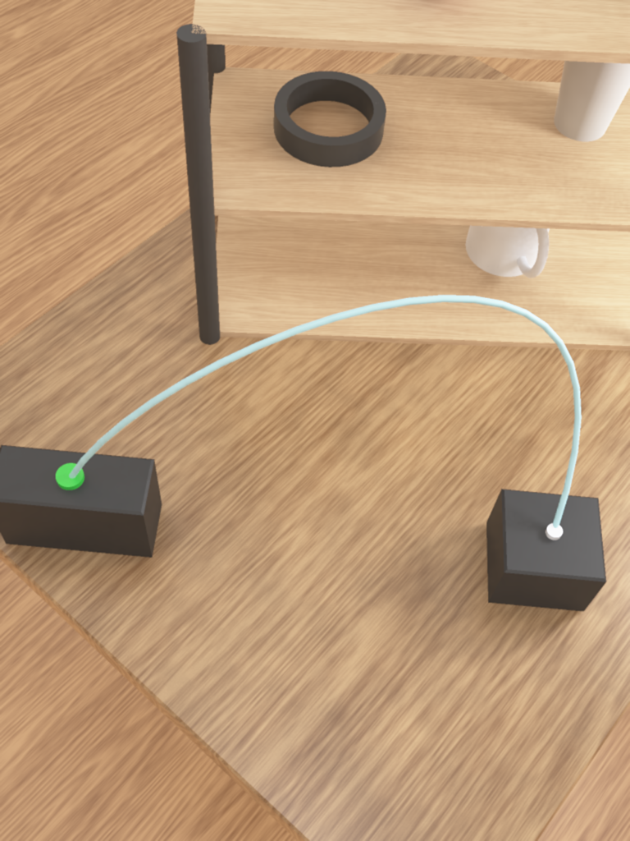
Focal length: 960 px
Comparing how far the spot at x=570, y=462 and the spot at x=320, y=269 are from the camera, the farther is the spot at x=320, y=269.
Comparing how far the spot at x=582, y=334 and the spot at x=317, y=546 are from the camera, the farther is the spot at x=582, y=334.
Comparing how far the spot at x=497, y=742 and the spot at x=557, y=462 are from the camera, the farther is the spot at x=557, y=462.
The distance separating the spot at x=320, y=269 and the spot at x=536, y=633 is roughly 42.0 centimetres.
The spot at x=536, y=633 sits 79.0 centimetres from the camera.
